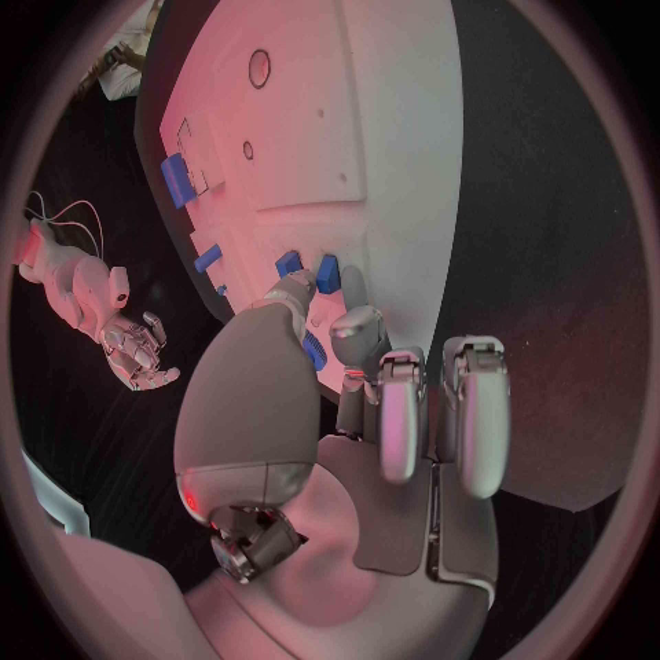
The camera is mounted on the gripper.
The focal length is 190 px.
Is pixel column 234, row 211 more than 10 cm from where the picture was taken? Format: JSON
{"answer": true}
Check which of pixel column 259, row 233 and pixel column 387, row 314 is farther from the camera. Format: JSON
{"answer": "pixel column 259, row 233"}
How far away from the viewer does pixel column 307, row 208 sit (cm)? Format: JSON
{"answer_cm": 12}
Can you tell how far pixel column 450, row 290 is from the camera (cm)? Format: JSON
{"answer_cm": 10}
Compute the norm of the vector from pixel column 442, row 304 to pixel column 307, row 208. Use cm. Format: JSON
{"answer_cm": 10}
Determine whether pixel column 442, row 304 or pixel column 343, row 307 is closer to the camera. Format: JSON
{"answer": "pixel column 442, row 304"}
